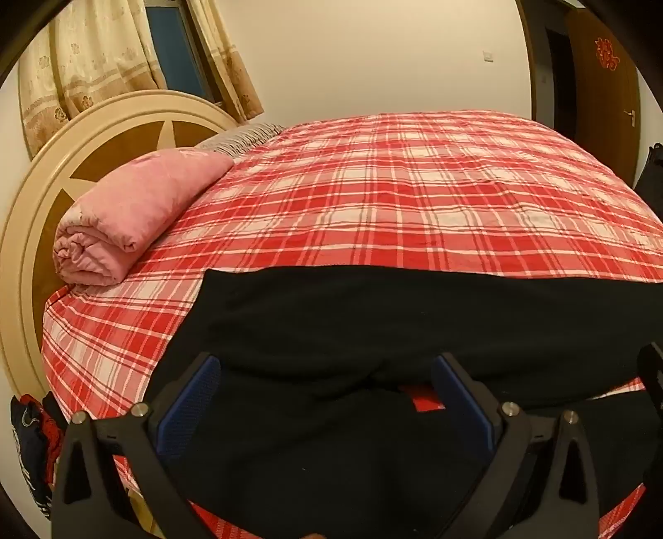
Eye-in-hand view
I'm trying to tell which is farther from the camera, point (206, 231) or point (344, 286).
point (206, 231)
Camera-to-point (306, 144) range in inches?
about 32.7 inches
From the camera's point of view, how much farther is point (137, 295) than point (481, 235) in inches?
about 2.9 inches
